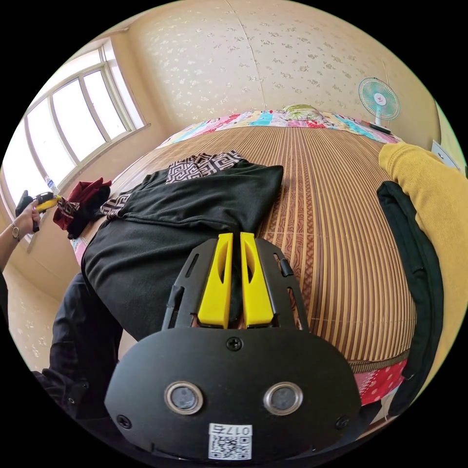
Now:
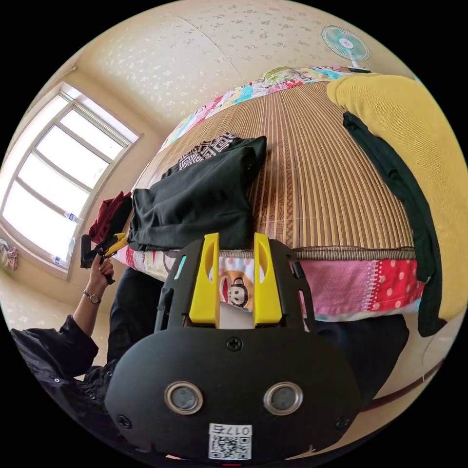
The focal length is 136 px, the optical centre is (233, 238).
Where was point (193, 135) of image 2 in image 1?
[197, 143]
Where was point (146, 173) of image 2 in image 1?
[136, 166]
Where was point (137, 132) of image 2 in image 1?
[145, 120]
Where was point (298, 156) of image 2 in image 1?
[322, 213]
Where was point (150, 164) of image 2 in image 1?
[144, 157]
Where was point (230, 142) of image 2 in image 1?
[236, 162]
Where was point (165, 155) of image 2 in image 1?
[161, 154]
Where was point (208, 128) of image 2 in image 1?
[215, 141]
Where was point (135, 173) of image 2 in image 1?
[126, 162]
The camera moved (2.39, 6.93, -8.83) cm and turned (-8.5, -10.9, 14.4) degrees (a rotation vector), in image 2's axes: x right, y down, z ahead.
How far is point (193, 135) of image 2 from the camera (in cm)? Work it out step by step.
In image 1: (197, 143)
Lens distortion: too large to triangulate
Estimated depth ≈ 73.7 cm
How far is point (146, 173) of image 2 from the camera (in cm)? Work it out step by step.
In image 1: (136, 166)
Lens distortion: too large to triangulate
Estimated depth ≈ 99.5 cm
